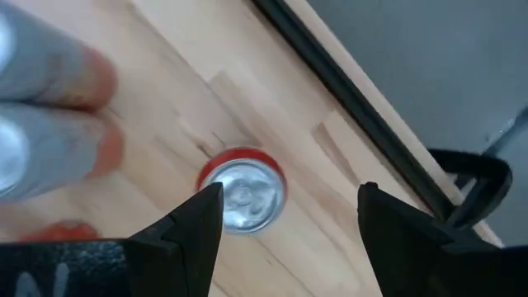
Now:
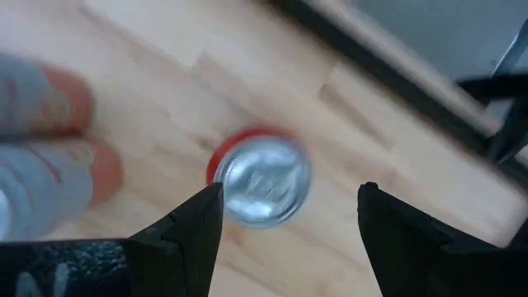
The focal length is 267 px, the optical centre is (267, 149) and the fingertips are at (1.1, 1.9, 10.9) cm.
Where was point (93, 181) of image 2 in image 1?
[96, 158]
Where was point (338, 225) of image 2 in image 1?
[298, 247]
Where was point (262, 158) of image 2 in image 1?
[248, 176]
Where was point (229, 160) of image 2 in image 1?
[221, 170]
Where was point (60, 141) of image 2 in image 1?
[78, 114]
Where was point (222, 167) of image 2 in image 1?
[213, 173]
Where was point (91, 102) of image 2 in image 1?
[113, 86]
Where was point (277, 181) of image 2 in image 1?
[256, 198]
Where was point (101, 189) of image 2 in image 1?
[100, 166]
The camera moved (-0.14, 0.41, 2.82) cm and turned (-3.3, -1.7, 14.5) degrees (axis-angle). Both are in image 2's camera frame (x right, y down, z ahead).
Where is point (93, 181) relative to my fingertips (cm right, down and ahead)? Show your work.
Match in image 1: (96, 158)
Lens distortion: small
With the camera's turn undone = (96, 158) rotated by (3.3, 1.7, -14.5) degrees = (113, 183)
Shift in x = 113 - 93 = 20 px
Pixels from centre = 113 - 267 = -154 px
Depth = (focal length · move right - pixels from centre · move ahead) / shift = (267 · (-0.14) - (-154) · 2.82) / 20 = (-37.38 - (-434.28)) / 20 = 396.9 / 20 = 19.8 cm
Right of the camera = (x - centre x) · depth / focal length = (93 - 267) · 19.8 / 267 = -12.9 cm
Down from the camera = (y - centre y) · depth / focal length = (181 - 149) · 19.8 / 267 = 2.4 cm
From the fingertips = (right, down, depth) - fingertips = (-12.9, 2.4, 19.8) - (1.1, 1.9, 10.9) = (-14.0, 0.5, 8.9) cm
Would closing now pinch that exact spot? no
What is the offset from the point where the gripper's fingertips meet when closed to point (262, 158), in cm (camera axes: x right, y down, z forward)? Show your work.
Match in image 1: (248, 176)
Lens distortion: small
With the camera's turn undone = (248, 176) rotated by (3.3, 1.7, -14.5) degrees = (261, 164)
Shift in y = 164 - 158 = 6 px, too small to triangulate
Estimated depth ≈ 15.5 cm
Right of the camera = (x - centre x) · depth / focal length = (262 - 267) · 15.5 / 267 = -0.3 cm
Down from the camera = (y - centre y) · depth / focal length = (158 - 149) · 15.5 / 267 = 0.5 cm
From the fingertips = (right, down, depth) - fingertips = (-0.3, 0.5, 15.5) - (1.1, 1.9, 10.9) = (-1.4, -1.4, 4.6) cm
Would closing now pinch that exact spot? no
